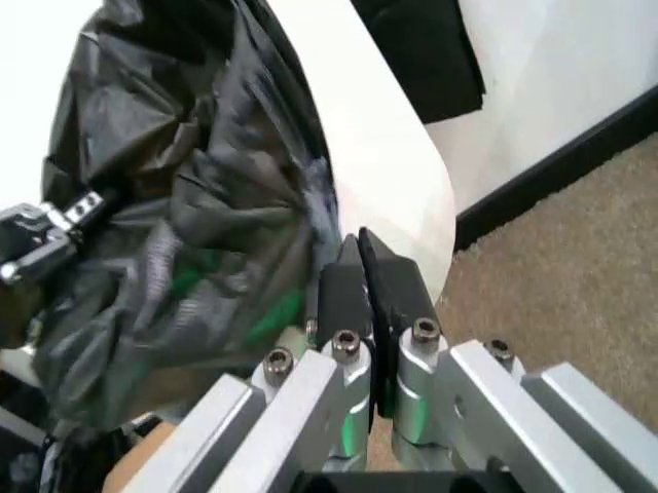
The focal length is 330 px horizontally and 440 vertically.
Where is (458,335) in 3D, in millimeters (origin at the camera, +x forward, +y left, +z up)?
(476, -191, -92)

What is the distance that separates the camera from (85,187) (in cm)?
26.0

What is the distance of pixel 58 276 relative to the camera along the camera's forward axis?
0.748 ft

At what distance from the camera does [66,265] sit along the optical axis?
0.231 metres

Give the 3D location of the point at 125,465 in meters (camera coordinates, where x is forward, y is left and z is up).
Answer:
(0.745, 0.446, -0.365)

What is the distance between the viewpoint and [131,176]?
0.861 ft

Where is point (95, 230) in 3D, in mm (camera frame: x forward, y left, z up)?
(254, 175, 11)

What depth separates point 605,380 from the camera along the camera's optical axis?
1.154 feet

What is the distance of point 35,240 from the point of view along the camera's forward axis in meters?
0.217

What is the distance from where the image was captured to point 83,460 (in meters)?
0.790

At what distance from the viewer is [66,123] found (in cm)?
25.8

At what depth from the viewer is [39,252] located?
21.5 cm
